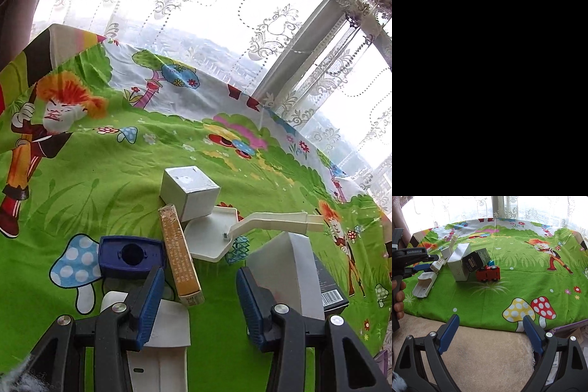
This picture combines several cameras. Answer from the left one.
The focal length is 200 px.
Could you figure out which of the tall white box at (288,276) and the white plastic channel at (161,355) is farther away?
The tall white box is further.
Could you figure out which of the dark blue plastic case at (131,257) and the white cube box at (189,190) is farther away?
The white cube box is further.
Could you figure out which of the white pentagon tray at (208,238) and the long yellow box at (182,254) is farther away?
The white pentagon tray is further.
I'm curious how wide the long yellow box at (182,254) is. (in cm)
Somewhere near 1.6 centimeters.
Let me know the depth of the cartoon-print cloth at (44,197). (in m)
Roughly 0.142 meters from the viewpoint.
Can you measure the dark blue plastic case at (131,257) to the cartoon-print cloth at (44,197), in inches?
About 4.3 inches.
